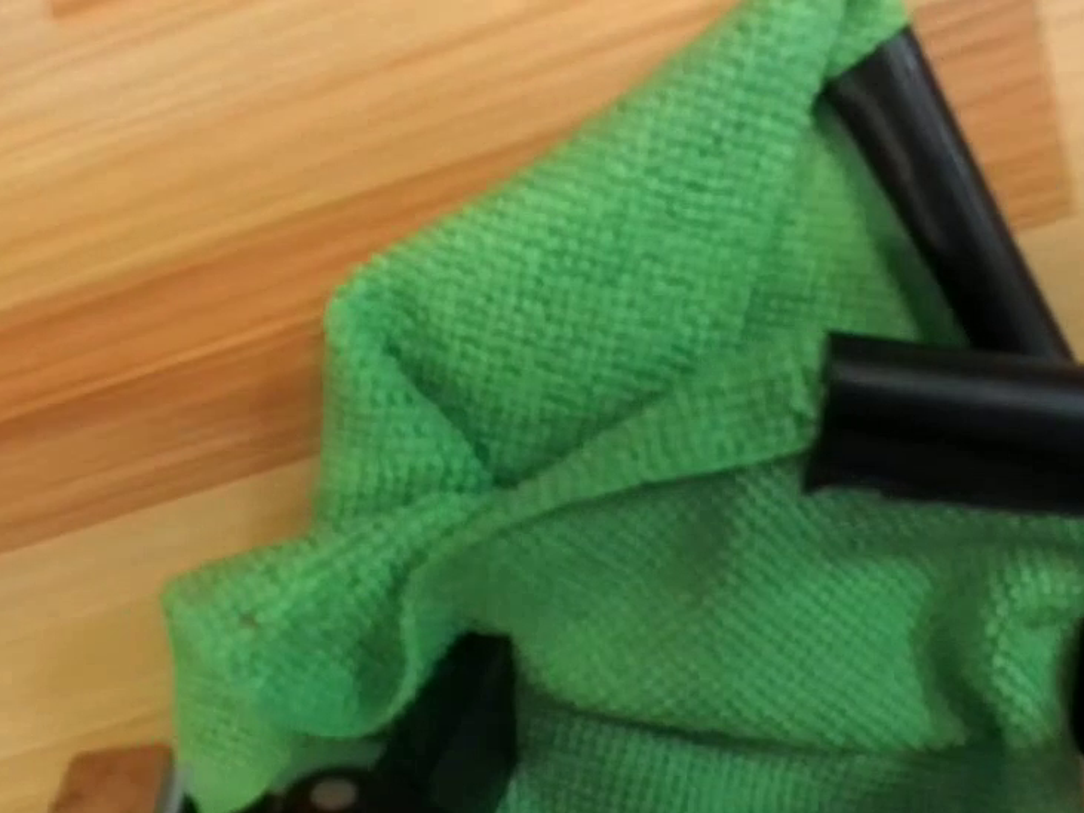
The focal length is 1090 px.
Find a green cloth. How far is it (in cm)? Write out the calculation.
Position in the image: (792, 650)
Edges: (364, 268), (1080, 796)
Apparent span = sqrt((1080 - 364)**2 + (796 - 268)**2) = 890 px
True span ~ 12.4 cm
Depth = focal length * true span / apparent span = 1090 * 12.4 / 890 = 15.2 cm
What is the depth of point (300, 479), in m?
0.158
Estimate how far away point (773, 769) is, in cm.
15.7
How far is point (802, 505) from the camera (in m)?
0.145
